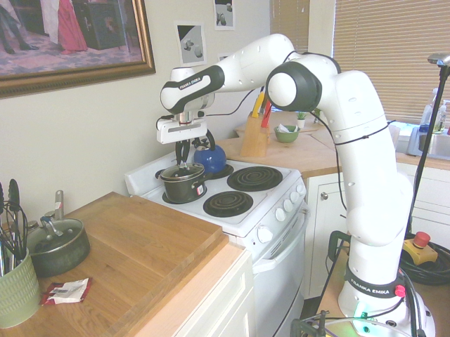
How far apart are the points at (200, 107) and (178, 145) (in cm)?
20.4
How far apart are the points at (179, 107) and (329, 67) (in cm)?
42.2
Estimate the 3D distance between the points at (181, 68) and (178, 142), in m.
0.259
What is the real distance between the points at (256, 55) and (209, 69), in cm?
13.2
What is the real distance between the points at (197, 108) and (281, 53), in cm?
34.6
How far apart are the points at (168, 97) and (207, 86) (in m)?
0.149
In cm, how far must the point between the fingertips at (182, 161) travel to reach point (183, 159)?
2.0
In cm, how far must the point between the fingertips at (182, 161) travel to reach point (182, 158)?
2.4
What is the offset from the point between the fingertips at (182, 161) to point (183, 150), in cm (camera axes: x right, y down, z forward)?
0.7, -4.2, -3.0
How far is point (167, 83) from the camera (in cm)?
83.6
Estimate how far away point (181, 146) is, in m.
1.048
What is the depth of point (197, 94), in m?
0.772
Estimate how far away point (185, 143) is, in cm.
105.6
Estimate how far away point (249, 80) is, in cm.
70.4
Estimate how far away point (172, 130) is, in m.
0.994
